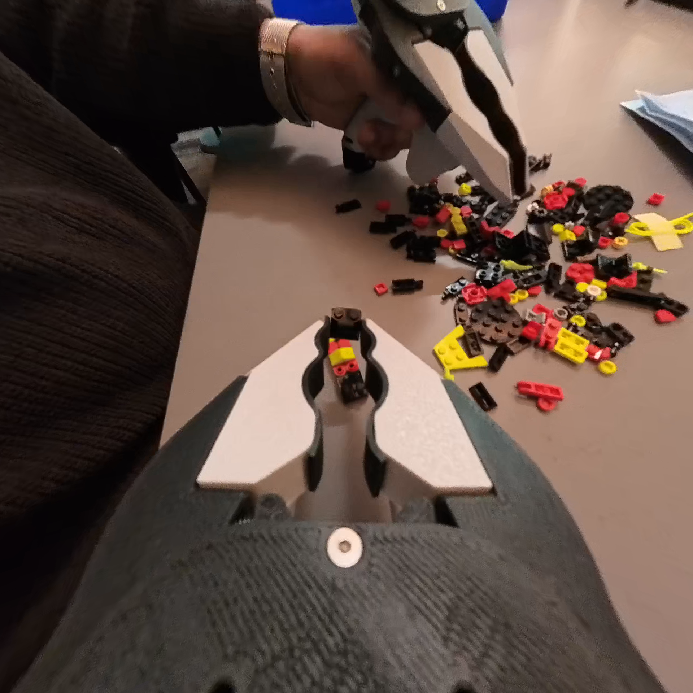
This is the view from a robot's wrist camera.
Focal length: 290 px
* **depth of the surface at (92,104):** 26.4 cm
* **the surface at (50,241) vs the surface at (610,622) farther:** the surface at (50,241)
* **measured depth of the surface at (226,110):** 26.5 cm
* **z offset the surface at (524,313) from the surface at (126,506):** 12.7 cm
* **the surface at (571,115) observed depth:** 27.2 cm
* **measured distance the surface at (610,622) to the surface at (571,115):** 38.4 cm
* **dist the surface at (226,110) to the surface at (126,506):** 32.9 cm
